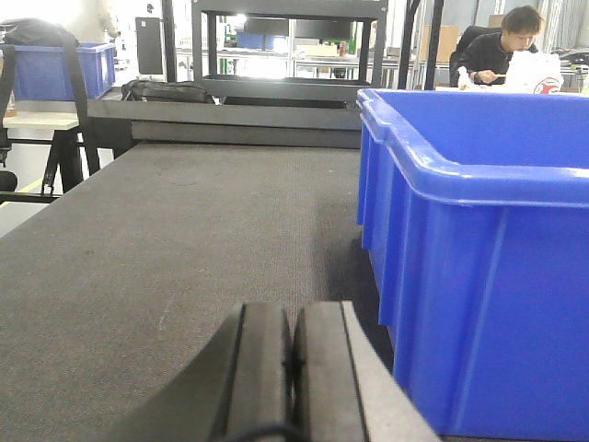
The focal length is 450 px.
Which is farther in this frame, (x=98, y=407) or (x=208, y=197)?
(x=208, y=197)

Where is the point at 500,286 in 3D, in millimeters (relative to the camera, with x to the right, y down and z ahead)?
(117, 47, 245)

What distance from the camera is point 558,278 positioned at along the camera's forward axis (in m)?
0.242

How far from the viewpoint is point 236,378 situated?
0.259 ft

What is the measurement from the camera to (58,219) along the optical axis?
0.606 metres

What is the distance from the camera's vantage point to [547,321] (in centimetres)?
25.3

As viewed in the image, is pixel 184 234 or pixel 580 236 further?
pixel 184 234

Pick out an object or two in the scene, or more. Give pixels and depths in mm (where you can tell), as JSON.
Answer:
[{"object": "dark metal shelf rack", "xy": [290, 55]}, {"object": "smaller blue crate", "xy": [61, 68]}, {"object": "conveyor", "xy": [166, 249], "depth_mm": 529}, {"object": "blue bin", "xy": [479, 277], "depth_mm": 244}]

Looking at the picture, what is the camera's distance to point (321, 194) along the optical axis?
0.722 meters

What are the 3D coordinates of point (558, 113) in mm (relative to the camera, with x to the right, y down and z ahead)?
(320, -99, 528)

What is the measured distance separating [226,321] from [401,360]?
231mm

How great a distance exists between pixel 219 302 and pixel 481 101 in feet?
1.236

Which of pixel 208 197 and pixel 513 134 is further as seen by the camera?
pixel 208 197

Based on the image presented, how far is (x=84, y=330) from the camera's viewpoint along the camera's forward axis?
1.253 ft

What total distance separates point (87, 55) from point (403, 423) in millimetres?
1519

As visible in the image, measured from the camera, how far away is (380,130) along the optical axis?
320 mm

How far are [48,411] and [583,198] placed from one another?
0.340m

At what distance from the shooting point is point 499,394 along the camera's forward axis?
273 mm
